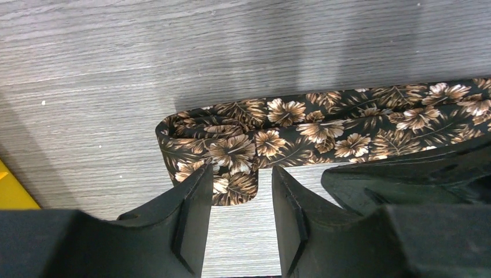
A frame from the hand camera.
- distance, fingertips to the yellow bin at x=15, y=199: 189 mm
- distance from fingertips to the strip: 88 mm
